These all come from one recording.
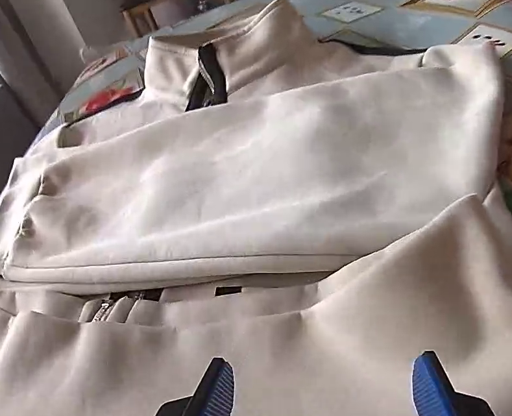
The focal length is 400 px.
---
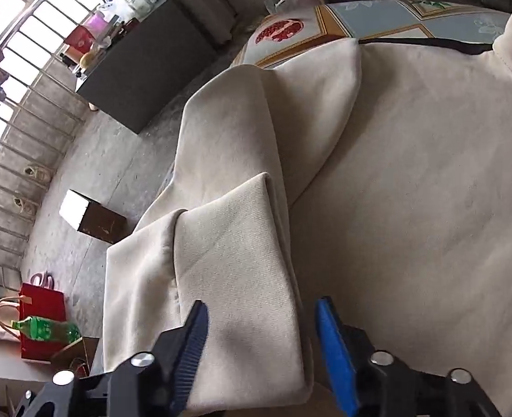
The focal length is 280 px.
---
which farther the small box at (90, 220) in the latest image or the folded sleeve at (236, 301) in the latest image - the small box
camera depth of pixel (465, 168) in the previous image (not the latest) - 19.5 centimetres
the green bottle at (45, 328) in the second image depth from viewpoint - 83.2 centimetres
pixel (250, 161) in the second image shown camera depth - 19.0 centimetres
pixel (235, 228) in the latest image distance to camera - 16.2 centimetres
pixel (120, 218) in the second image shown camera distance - 103.9 centimetres
